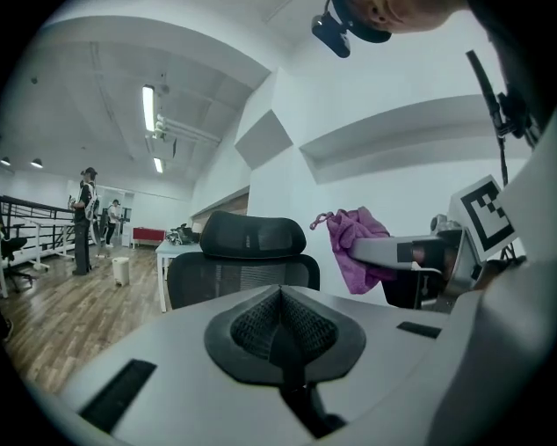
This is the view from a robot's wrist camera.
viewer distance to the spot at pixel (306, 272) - 0.516 m.
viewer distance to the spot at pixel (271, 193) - 0.669 m.
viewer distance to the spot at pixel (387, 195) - 0.427 m.
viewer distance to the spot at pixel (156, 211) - 3.601 m.
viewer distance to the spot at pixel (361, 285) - 0.137 m.
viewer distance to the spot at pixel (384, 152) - 0.430 m.
